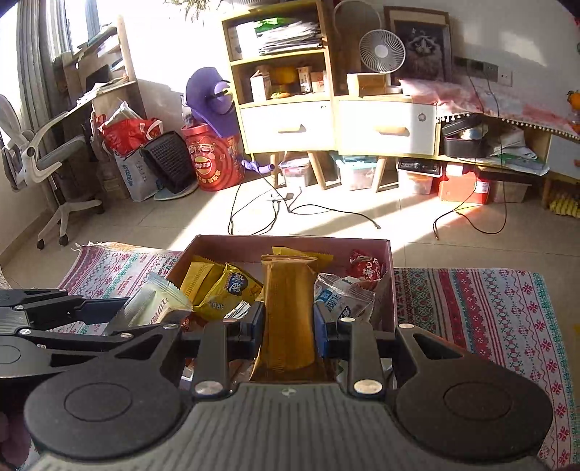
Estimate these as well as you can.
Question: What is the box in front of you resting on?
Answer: It is resting on a surface covered with a colourful patterned cloth.

Question: Give the 3D distance separating the point at <134, 110> and the patterned woven cloth located at <489, 312>. Measure in cm.
Answer: 183.3

Question: Estimate the distance from the camera to the long gold foil snack bar located at <288, 312>. Measure in cm.
Answer: 12.8

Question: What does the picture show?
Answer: A black gripper is holding an orange-gold wrapped item over a box of assorted packaged snacks, with a cluttered room in the background.

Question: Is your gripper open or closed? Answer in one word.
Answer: Closed

